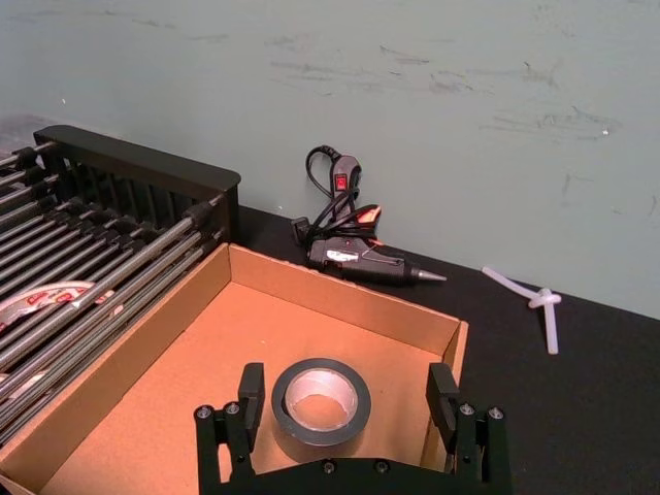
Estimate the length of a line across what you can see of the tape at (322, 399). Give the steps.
Actual span ≈ 5.7 cm
Edges: (275, 415), (371, 401)
Span in pixels = √((371 - 275)² + (415 - 401)²) = 97 px
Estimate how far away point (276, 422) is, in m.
0.23
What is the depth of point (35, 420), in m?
0.20
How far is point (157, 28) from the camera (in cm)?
38.4
